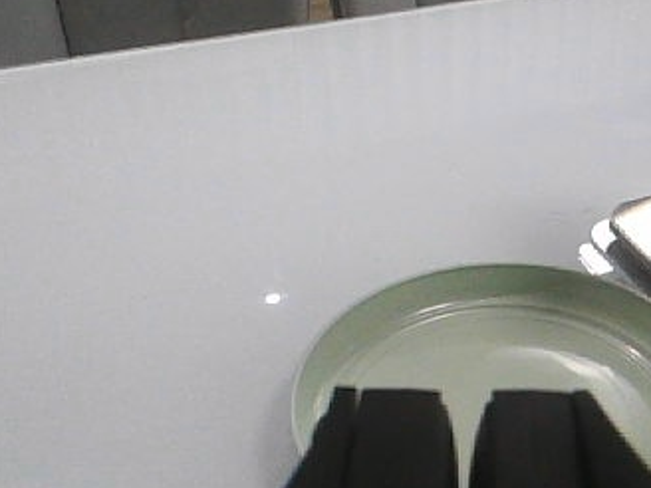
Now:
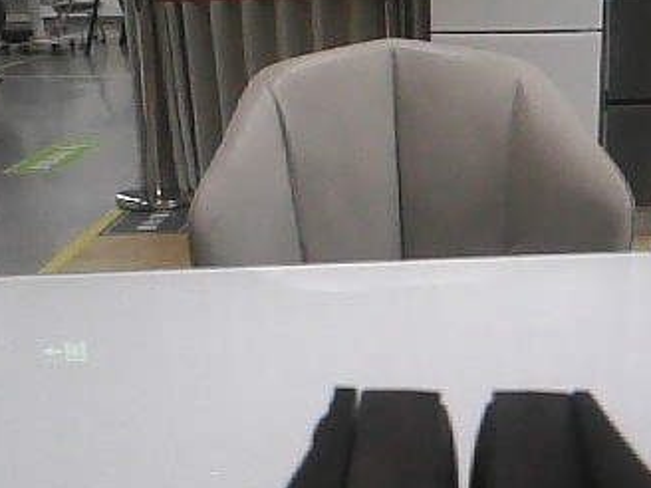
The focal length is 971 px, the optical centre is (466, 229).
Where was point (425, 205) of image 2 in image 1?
out of view
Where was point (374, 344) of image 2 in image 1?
[50, 163]
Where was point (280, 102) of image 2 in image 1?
out of view
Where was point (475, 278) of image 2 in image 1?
[149, 73]
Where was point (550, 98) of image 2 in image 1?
out of view
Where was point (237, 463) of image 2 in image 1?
out of view
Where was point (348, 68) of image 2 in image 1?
out of view
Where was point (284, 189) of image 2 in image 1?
out of view
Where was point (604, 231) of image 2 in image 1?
out of view
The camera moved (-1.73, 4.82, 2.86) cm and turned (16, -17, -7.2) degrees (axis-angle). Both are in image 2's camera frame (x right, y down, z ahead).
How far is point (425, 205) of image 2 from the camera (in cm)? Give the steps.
Same point in image 1: out of view, so can't triangulate
Estimated depth ≈ 116.5 cm
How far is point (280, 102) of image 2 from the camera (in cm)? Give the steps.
Same point in image 1: out of view, so can't triangulate
Estimated depth ≈ 111.2 cm
